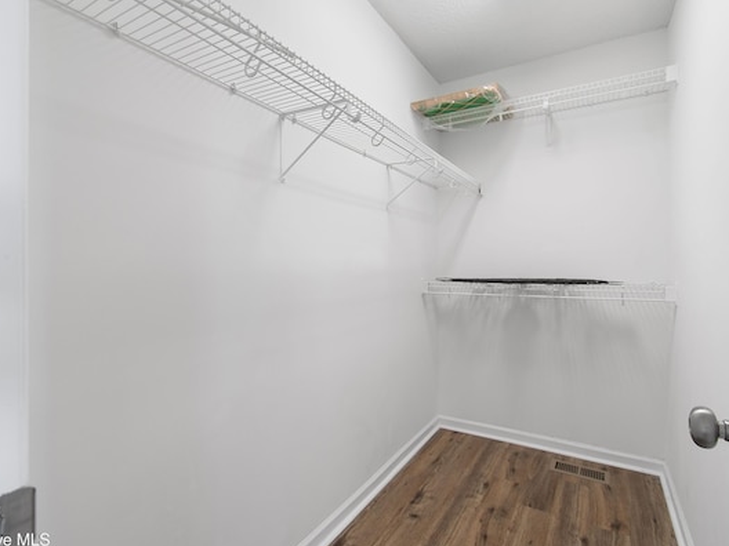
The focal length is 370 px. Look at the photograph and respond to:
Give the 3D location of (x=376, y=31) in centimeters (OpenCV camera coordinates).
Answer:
(6, -132, 202)

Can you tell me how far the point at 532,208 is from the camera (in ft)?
8.08

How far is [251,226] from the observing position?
4.21ft

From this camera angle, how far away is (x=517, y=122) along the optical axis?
250 centimetres

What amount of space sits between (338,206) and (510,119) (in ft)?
5.10

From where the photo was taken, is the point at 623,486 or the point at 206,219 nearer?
the point at 206,219

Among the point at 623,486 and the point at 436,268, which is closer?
the point at 623,486

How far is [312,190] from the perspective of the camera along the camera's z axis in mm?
1557

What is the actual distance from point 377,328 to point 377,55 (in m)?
1.49

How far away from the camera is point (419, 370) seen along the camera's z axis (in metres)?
2.48

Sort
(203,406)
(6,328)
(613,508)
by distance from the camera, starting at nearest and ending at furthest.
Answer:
(6,328)
(203,406)
(613,508)

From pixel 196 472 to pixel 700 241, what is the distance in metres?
1.90

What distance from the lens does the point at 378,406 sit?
2.03m

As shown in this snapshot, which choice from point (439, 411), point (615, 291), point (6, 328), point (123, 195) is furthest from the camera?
point (439, 411)

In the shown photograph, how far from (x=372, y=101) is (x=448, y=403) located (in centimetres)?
210

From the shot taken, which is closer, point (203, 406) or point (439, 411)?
point (203, 406)

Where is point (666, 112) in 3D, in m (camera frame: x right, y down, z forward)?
(1.70, -0.91, 2.10)

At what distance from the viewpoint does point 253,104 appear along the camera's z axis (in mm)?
1285

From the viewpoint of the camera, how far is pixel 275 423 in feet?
4.52

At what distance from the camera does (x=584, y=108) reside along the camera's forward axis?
2.32m

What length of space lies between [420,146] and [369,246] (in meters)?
0.55

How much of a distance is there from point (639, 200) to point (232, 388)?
7.84ft

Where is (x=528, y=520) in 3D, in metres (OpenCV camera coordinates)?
(0.76, 1.16, 1.74)
